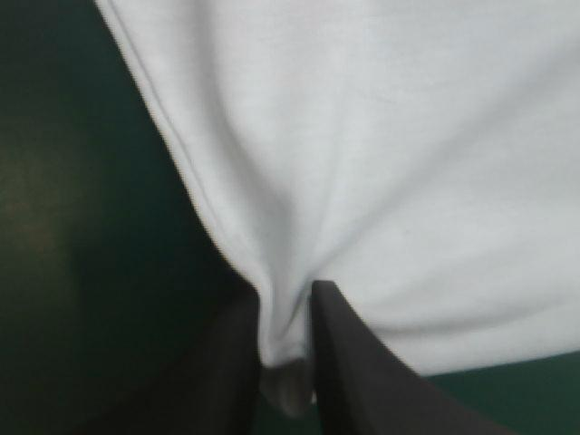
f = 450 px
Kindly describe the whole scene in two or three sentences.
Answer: A plain white cloth fills much of the view, with soft folds running from its gathered corner towards the top and right. Dark, blurred gripper fingers at the bottom hold that corner. The background is a dark green, with a faint lighter patch at the left.
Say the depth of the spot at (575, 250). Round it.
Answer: 15 cm
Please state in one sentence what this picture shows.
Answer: The picture shows a white cloth pinched near one corner by dark gripper fingers, against a dark green background.
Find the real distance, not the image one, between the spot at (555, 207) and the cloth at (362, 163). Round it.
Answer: 7 cm
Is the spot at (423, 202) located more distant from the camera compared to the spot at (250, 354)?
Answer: yes
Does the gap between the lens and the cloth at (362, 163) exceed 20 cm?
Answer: no
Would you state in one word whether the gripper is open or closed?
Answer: Closed
